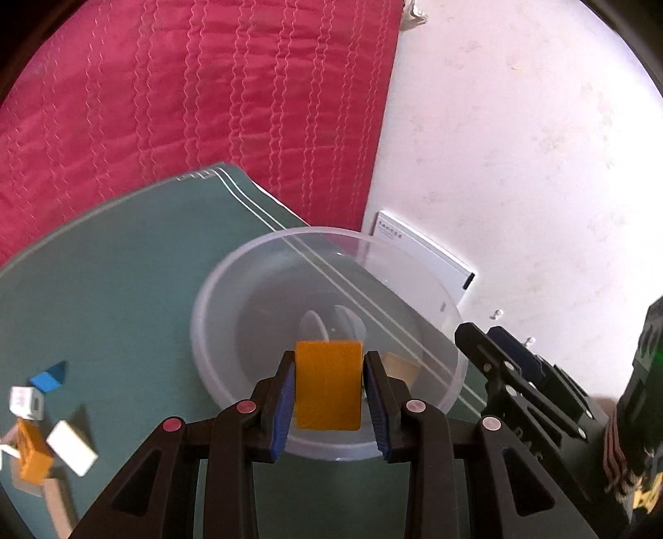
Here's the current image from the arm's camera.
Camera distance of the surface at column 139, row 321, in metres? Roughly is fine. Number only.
0.19
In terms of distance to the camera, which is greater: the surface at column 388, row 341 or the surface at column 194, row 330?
surface at column 388, row 341
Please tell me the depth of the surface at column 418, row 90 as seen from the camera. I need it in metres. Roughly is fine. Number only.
0.55
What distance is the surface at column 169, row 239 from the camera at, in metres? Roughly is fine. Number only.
0.27
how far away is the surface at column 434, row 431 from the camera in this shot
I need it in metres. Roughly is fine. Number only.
0.06
